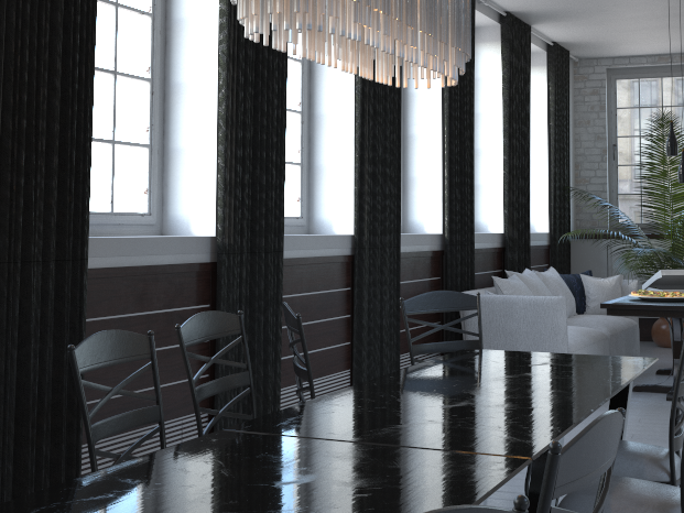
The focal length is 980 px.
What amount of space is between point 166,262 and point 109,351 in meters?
1.82

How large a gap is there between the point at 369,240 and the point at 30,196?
3.00 metres

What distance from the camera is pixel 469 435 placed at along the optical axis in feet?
8.71

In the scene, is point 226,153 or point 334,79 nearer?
point 226,153

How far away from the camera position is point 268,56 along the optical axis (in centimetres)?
531

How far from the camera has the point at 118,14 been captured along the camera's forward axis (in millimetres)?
4892

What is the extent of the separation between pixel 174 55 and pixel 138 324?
4.92 feet

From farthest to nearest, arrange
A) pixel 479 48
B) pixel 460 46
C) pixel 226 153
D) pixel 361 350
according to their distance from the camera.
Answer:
pixel 479 48
pixel 361 350
pixel 226 153
pixel 460 46

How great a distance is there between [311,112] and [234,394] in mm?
2206

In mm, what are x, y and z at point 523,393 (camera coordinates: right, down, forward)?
(611, 458, 3306)

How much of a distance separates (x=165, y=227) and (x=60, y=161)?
1242mm

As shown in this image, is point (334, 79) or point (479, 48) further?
point (479, 48)

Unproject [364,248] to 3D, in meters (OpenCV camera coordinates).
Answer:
(0.15, -0.06, 6.40)

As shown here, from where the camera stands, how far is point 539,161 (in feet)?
34.6

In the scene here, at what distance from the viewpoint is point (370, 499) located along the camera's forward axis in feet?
6.74

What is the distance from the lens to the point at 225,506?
2.02 m

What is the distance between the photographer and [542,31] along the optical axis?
32.4 feet

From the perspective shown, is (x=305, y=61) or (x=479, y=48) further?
(x=479, y=48)

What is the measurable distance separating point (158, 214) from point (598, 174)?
7463 mm

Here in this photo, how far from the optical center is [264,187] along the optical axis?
5303 mm

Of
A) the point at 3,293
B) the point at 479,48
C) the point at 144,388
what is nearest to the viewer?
the point at 3,293

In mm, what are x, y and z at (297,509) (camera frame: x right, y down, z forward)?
(-84, 494, 1995)

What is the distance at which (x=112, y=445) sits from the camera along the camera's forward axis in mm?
4436
